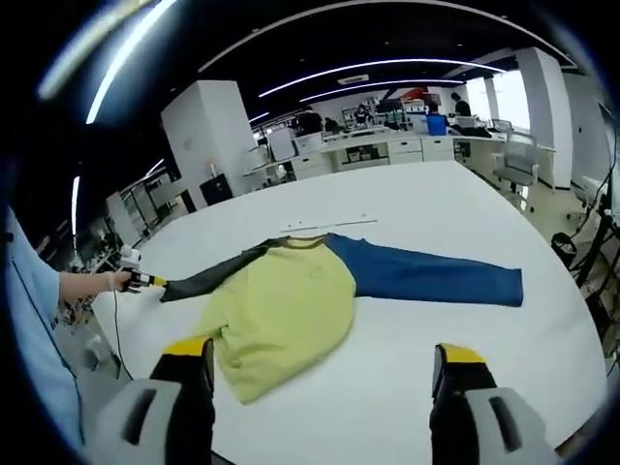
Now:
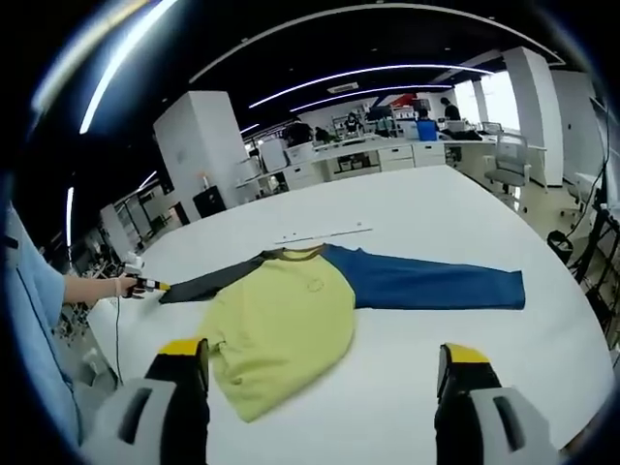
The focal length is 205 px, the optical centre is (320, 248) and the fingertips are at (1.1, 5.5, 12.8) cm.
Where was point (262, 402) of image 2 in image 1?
[260, 385]
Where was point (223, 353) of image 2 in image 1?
[225, 336]
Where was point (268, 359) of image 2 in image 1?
[268, 344]
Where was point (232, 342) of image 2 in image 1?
[234, 326]
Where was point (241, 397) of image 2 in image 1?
[240, 380]
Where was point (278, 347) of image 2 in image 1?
[278, 332]
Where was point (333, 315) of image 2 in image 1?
[333, 303]
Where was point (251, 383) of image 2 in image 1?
[250, 366]
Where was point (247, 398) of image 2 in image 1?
[246, 381]
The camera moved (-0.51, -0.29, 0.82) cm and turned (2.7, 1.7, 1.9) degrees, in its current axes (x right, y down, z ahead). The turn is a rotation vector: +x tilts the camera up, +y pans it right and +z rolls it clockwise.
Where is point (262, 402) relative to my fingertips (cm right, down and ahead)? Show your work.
Same point in image 1: (260, 385)
Lens distortion: too large to triangulate
Estimated depth: about 20.7 cm
Right of the camera: about -7.7 cm
Down from the camera: about 20.3 cm
Offset = (right, down, depth) - fingertips = (-7.7, 20.3, 20.7) - (1.1, 5.5, 12.8) = (-8.8, 14.8, 7.9) cm
Would the fingertips close on that exact spot? no
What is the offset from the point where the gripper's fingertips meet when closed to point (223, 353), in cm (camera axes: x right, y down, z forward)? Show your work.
Same point in image 1: (225, 336)
Lens distortion: too large to triangulate
Estimated depth: about 26.8 cm
Right of the camera: about -15.3 cm
Down from the camera: about 16.5 cm
Offset = (right, down, depth) - fingertips = (-15.3, 16.5, 26.8) - (1.1, 5.5, 12.8) = (-16.4, 11.0, 14.0) cm
Would the fingertips close on that exact spot? no
